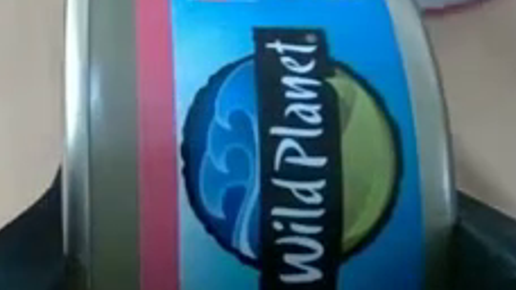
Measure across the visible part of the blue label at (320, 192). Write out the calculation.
True span ≈ 2.8 cm
Edge pixels: (183, 195), (420, 190)
Span in pixels = sqrt((420 - 183)^2 + (195 - 190)^2) = 237 px
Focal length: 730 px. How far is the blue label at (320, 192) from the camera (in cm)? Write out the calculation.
Depth = focal length * true span / span in pixels = 730 * 2.8 / 237 = 8.6 cm
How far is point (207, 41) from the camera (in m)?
0.086
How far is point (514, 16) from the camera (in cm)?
28.7
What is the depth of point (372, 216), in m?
0.083
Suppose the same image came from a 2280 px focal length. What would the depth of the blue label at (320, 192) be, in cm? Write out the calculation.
Depth = focal length * true span / span in pixels = 2280 * 2.8 / 237 = 26.9 cm
